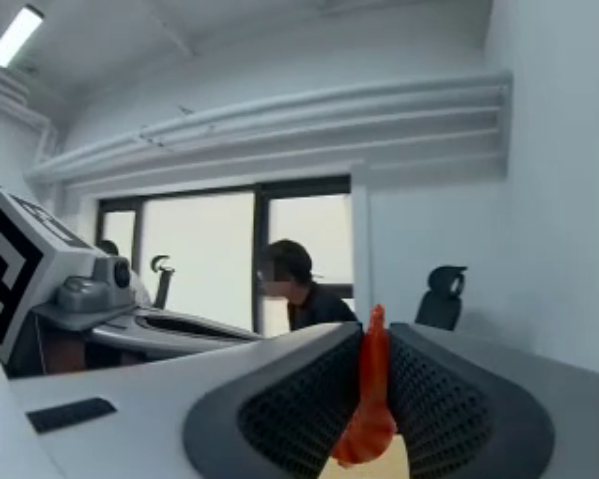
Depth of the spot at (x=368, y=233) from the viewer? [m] 1.853 m
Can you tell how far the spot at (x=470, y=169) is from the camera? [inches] 62.0 in
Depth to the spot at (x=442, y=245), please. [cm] 164.5 cm
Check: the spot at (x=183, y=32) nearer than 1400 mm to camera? no
